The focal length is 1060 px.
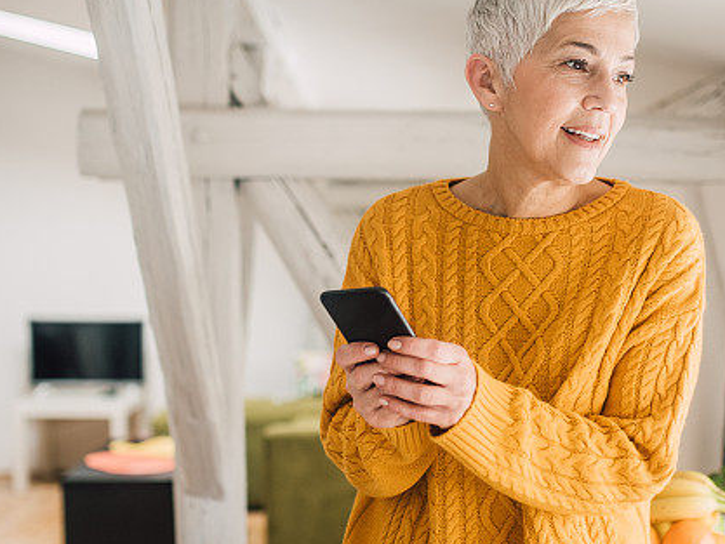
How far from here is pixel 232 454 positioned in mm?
2439

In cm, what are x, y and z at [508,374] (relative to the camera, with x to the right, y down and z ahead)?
(17, 12, 125)

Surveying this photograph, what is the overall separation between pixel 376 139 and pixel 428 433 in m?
1.42

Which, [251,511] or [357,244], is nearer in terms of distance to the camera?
[357,244]

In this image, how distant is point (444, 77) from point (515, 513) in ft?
9.75

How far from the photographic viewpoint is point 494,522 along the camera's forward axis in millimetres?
1226

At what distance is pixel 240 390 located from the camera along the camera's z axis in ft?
8.07

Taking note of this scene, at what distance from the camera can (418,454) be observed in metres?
1.20

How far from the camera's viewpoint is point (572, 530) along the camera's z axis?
1.17m

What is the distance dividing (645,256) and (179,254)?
1.10 m

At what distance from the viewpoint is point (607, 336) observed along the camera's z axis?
3.88ft

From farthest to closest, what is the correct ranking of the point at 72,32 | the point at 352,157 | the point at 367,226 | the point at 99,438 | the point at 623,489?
the point at 99,438 → the point at 72,32 → the point at 352,157 → the point at 367,226 → the point at 623,489

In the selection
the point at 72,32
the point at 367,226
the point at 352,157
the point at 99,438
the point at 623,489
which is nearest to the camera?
the point at 623,489

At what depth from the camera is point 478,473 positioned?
1095mm

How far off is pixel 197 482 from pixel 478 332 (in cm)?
131

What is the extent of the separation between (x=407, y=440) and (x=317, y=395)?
17.0 feet

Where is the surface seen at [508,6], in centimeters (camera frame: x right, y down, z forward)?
(17, -32, 127)

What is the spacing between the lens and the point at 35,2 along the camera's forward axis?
4440 millimetres

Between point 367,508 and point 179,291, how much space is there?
898mm

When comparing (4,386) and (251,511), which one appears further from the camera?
(4,386)

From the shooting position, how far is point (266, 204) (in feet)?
8.17

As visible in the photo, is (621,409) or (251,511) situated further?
(251,511)

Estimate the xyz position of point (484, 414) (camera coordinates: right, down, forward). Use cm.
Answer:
(13, 15, 108)
